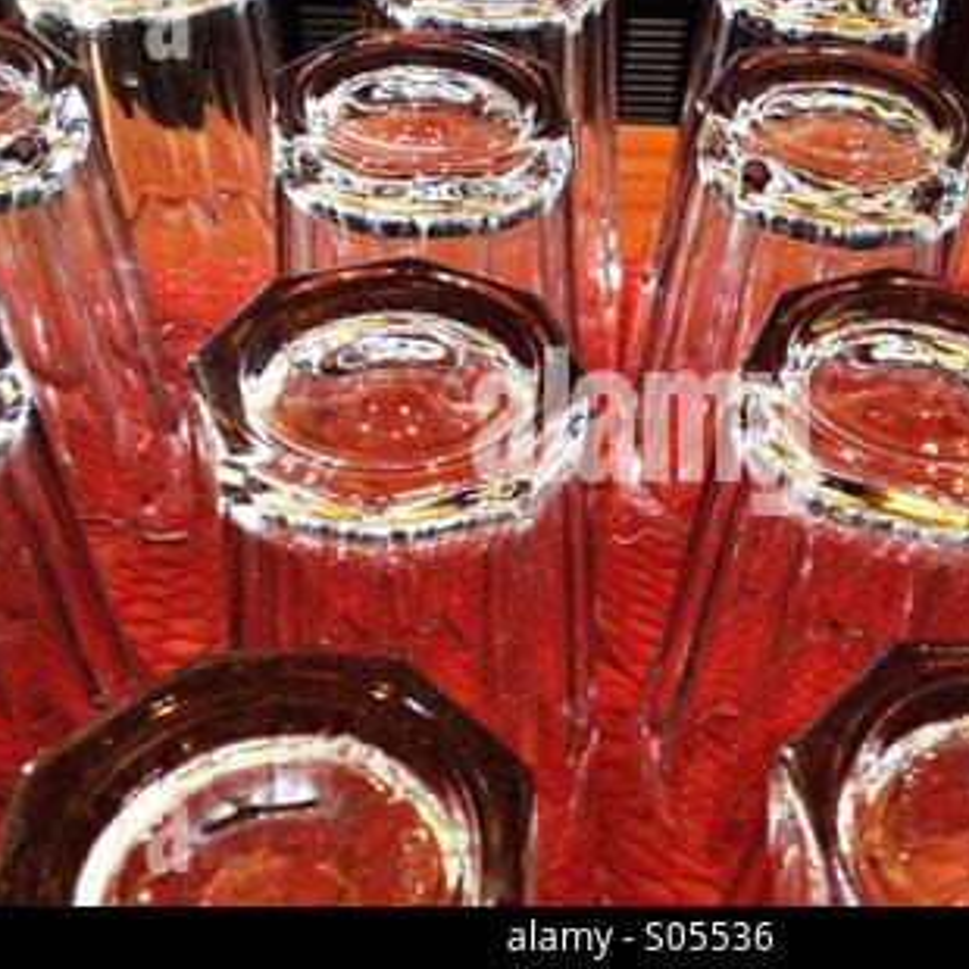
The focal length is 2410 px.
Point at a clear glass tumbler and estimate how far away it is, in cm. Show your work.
Position in the image: (417, 501)
Endpoints: (298, 282), (586, 895)
Apparent size = √((586 − 298)² + (895 − 282)²) = 677 px
Actual size ≈ 10.8 cm
Depth = focal length × actual size ÷ apparent size = 2410 × 10.8 ÷ 677 = 38.4 cm
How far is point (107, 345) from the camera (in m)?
0.487
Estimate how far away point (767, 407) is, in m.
0.389
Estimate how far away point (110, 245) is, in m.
0.478
